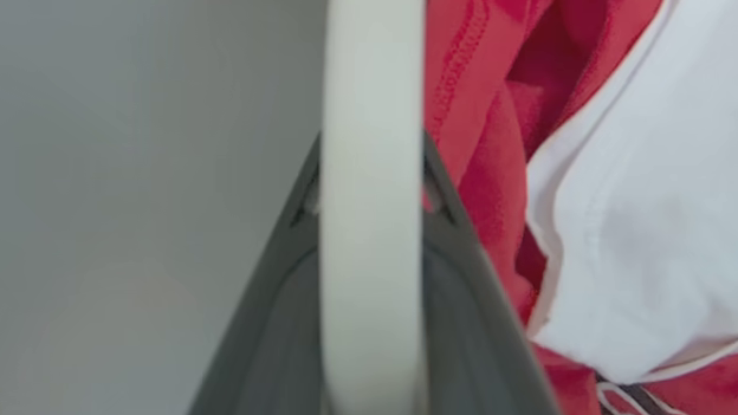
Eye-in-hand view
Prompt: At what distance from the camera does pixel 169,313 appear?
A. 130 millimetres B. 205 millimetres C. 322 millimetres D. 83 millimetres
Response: B

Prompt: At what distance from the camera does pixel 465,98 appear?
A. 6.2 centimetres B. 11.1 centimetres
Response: B

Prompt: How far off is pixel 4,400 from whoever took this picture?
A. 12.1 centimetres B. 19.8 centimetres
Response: B

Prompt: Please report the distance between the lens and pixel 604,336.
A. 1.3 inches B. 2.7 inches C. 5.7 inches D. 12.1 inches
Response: C

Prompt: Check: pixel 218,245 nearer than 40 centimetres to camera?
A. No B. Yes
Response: B

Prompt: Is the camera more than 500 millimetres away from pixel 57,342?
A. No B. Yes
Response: A

